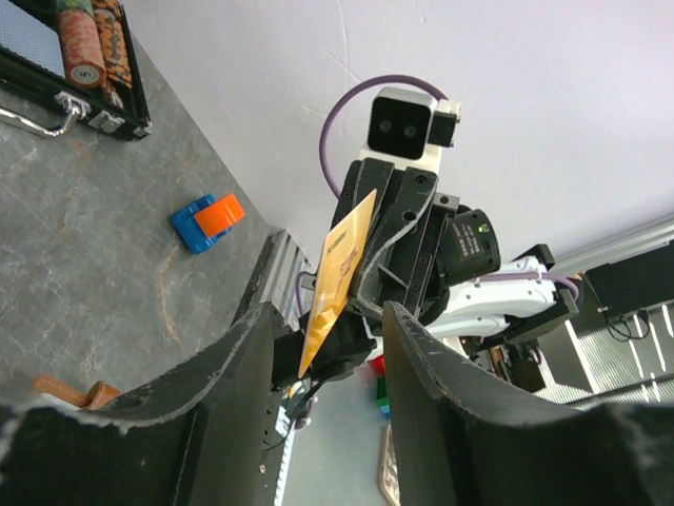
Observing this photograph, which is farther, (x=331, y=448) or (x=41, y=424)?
(x=331, y=448)

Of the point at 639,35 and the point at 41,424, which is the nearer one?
the point at 41,424

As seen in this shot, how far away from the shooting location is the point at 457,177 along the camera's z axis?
0.761 meters

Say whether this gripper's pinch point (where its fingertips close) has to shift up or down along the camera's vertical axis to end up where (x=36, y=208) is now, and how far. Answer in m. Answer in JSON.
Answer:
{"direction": "up", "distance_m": 0.058}

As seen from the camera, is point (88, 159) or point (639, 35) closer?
point (88, 159)

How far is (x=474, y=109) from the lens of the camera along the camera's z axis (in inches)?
27.55

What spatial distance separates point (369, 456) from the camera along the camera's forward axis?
77.7 centimetres

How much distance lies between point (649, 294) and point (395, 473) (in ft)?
2.072

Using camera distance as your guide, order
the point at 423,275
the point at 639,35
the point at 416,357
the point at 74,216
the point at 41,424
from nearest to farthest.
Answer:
the point at 41,424 < the point at 416,357 < the point at 423,275 < the point at 74,216 < the point at 639,35

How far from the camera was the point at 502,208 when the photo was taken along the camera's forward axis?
2.577 feet

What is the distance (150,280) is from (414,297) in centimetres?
31.4

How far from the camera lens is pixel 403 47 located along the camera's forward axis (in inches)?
25.87

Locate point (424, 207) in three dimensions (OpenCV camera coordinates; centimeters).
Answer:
(5.4, -2.8, 28.3)

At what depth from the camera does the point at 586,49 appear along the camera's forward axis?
2.114ft

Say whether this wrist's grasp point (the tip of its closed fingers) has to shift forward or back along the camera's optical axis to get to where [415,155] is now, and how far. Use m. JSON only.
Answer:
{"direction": "forward", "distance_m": 0.176}

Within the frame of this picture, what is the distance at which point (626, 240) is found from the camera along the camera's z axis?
0.788 meters

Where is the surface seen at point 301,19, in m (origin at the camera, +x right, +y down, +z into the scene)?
(-0.050, -0.330, 0.644)

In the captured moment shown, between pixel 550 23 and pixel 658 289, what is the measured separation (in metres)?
0.611

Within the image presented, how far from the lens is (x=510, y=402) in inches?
2.74

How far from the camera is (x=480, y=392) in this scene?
0.250ft

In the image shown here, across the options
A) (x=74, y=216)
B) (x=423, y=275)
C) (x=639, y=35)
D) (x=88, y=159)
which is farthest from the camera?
(x=639, y=35)

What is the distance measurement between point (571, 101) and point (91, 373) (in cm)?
71.6

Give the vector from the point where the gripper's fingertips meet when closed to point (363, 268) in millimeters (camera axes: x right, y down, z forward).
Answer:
(16, -11, 76)

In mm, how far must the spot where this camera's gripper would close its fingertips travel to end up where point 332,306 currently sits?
22

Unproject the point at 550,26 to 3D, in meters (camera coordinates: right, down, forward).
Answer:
(0.297, -0.314, 0.633)

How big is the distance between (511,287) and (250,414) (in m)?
0.460

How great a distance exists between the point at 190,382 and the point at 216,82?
0.693 metres
